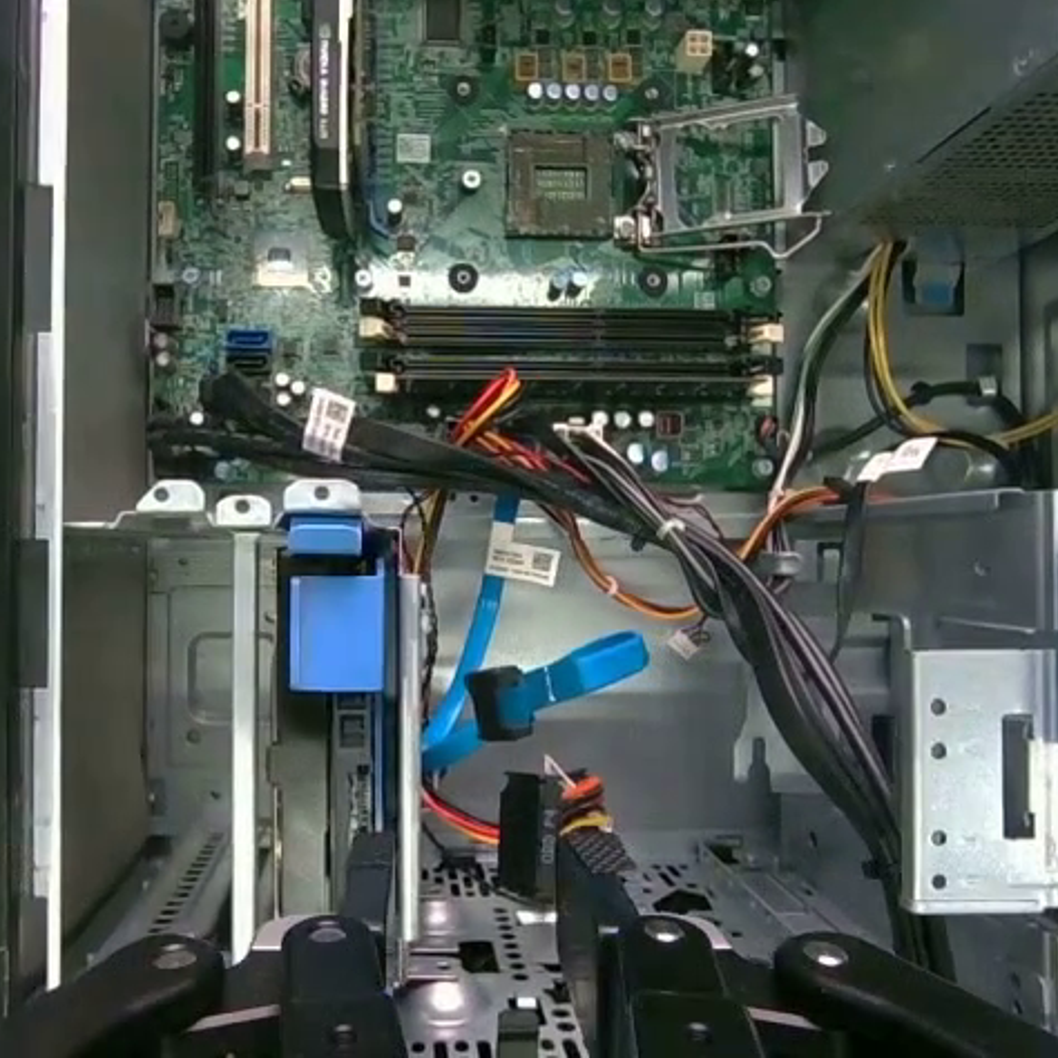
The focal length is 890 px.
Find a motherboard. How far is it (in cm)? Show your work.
Pixel: (425, 188)
Edges: (154, 218), (771, 238)
Size in pixels = √((771 - 154)² + (238 - 218)²) = 617 px
Physical size ≈ 23.9 cm
Distance from the camera = focal length × physical size / size in pixels = 890 × 23.9 / 617 = 34.5 cm
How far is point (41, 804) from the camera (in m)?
0.188
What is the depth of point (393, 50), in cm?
34.8
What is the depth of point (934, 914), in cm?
20.2
